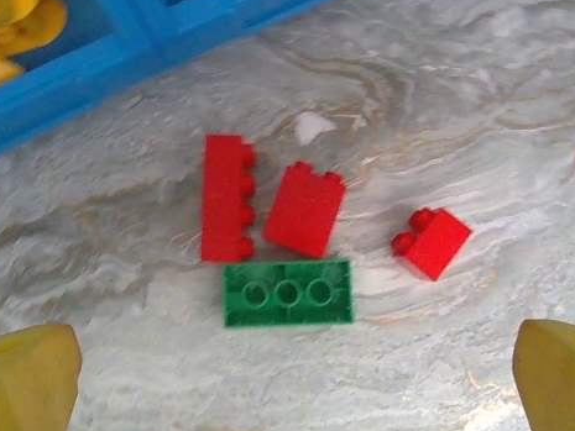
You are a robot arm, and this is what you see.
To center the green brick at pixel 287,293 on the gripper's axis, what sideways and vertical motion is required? Move the gripper 0.2 centimeters left and 9.1 centimeters down.
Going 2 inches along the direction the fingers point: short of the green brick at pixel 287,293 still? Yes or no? yes
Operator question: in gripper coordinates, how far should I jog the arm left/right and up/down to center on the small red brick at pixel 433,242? Shift 6.8 centimeters right and 6.2 centimeters down.
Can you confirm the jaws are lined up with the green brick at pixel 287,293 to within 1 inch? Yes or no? no
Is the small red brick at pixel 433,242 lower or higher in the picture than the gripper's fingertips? The small red brick at pixel 433,242 is higher in the picture.
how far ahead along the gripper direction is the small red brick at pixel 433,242 About 12.7 centimeters.
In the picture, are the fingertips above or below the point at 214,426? In the picture, the fingertips are above the point at 214,426.
